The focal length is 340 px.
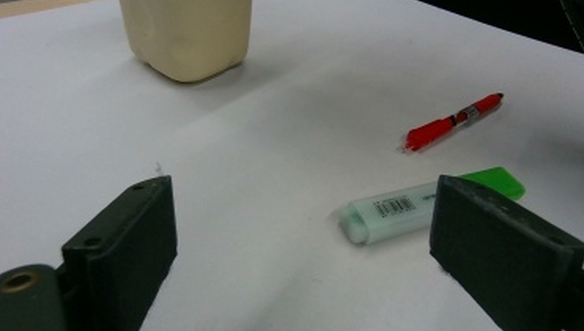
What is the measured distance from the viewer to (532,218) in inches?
2.95

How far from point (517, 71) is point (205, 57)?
0.340 metres

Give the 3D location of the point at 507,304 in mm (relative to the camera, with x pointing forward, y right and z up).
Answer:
(75, 47, -30)

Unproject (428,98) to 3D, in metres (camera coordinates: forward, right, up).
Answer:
(0.318, 0.125, 0.061)

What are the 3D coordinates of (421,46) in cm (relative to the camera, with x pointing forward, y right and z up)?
(40.4, 14.9, 13.8)

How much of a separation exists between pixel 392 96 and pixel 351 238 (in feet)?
0.560

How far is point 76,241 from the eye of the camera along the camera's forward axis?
0.064 m

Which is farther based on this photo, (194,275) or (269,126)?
(269,126)

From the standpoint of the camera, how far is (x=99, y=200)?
7.21 inches

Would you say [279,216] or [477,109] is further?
[477,109]

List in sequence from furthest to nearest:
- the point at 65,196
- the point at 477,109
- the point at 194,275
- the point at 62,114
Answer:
1. the point at 477,109
2. the point at 62,114
3. the point at 65,196
4. the point at 194,275

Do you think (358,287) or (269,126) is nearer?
(358,287)

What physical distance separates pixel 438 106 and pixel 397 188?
0.124m

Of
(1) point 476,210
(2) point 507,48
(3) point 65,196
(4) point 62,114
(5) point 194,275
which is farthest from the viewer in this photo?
(2) point 507,48

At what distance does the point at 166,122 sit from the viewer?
241 mm

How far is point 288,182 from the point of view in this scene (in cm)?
21.6

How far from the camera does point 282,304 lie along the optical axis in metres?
0.157

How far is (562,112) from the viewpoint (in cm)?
33.3

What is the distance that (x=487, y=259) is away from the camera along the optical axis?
80 mm

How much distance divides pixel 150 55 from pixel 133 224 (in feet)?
0.765

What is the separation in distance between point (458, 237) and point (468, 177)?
149 millimetres

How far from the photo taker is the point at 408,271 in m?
0.181

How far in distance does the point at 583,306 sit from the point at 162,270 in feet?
0.293
